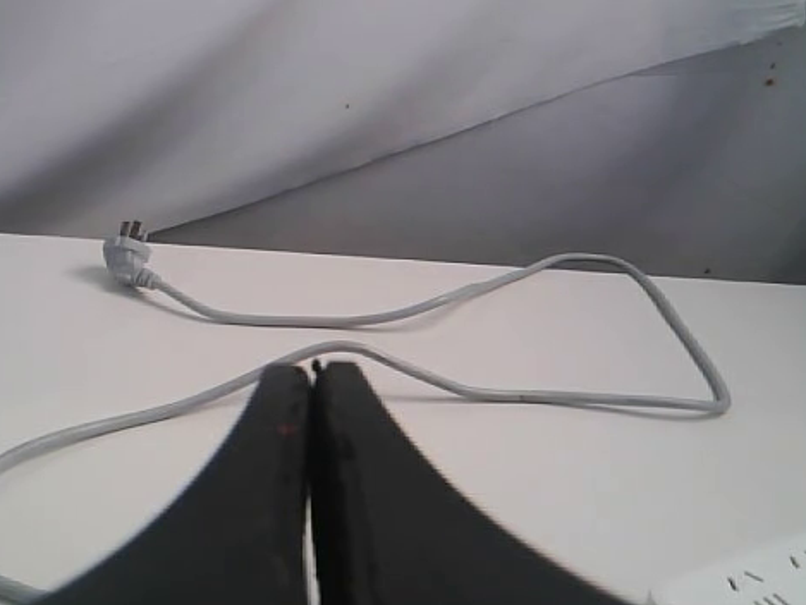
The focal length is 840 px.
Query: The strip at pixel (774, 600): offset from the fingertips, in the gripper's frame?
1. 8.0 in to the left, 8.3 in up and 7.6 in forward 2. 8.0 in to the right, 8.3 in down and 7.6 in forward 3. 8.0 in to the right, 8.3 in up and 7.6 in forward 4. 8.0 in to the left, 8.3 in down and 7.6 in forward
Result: 2. 8.0 in to the right, 8.3 in down and 7.6 in forward
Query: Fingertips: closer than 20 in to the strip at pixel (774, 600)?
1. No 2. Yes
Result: 2. Yes
